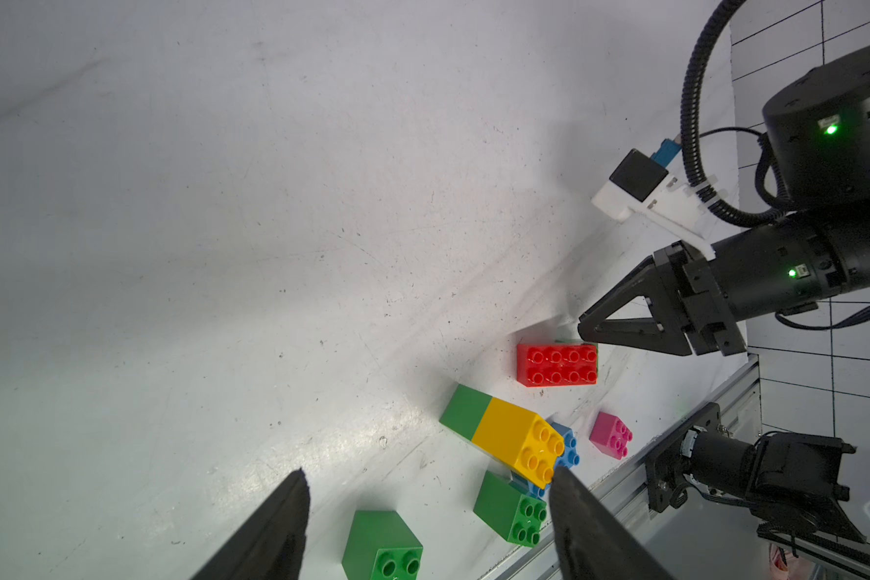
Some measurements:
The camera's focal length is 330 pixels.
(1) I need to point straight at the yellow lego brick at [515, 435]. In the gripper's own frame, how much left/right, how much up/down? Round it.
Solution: right: 0.06 metres, down: 0.07 metres
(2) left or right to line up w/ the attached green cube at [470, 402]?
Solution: right
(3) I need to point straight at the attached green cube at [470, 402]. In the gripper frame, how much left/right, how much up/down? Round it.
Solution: right: 0.04 metres, down: 0.08 metres
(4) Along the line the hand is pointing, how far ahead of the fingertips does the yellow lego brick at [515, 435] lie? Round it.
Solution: 0.08 metres
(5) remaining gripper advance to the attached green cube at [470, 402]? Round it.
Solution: 0.12 metres
